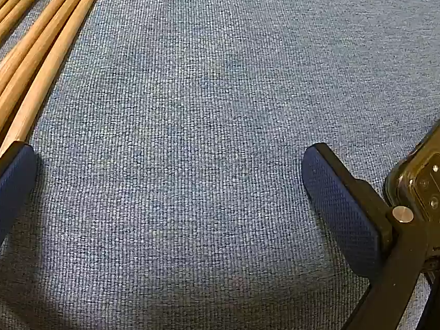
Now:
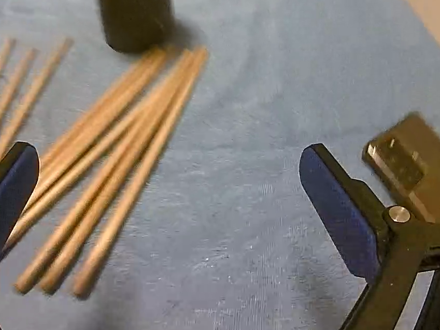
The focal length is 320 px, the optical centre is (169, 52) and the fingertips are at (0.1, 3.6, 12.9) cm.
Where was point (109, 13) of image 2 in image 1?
out of view
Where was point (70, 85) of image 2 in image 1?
out of view
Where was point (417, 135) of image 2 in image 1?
out of view
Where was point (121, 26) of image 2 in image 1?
out of view
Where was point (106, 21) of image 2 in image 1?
out of view
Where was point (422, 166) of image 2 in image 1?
out of view
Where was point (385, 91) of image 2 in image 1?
[396, 47]
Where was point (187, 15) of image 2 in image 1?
out of view
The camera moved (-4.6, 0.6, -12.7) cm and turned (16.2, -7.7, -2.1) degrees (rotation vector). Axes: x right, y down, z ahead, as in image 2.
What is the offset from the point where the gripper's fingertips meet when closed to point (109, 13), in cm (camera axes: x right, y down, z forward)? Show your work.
In image 1: out of view, so can't triangulate
Depth ≈ 30.0 cm
Right of the camera ≈ -5.8 cm
Down from the camera ≈ -3.7 cm
From the fingertips = (right, down, depth) - fingertips = (-5.8, -3.7, 30.0) - (0.1, 3.6, 12.9) = (-5.9, -7.3, 17.1) cm
Between the fingers? no
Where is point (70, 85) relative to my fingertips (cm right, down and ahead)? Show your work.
In image 1: out of view, so can't triangulate
Depth ≈ 28.4 cm
Right of the camera ≈ -9.2 cm
Down from the camera ≈ 3.0 cm
From the fingertips = (right, down, depth) - fingertips = (-9.2, 3.0, 28.4) - (0.1, 3.6, 12.9) = (-9.3, -0.6, 15.5) cm
Between the fingers? no
